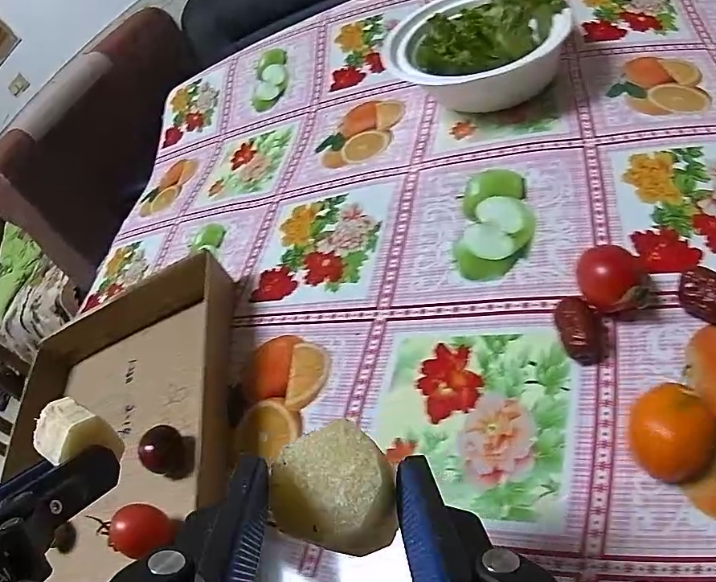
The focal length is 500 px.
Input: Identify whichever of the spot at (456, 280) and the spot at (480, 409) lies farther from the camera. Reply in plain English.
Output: I think the spot at (456, 280).
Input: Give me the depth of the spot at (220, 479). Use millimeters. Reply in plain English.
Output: Its depth is about 238mm.
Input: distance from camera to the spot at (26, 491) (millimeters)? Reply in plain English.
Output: It's 135mm away.
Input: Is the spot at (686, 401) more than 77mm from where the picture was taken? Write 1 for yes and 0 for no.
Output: 1
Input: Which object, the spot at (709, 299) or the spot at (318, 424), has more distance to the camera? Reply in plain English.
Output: The spot at (318, 424), I'd say.
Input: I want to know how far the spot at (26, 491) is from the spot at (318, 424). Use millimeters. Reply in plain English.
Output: It comes to 150mm.
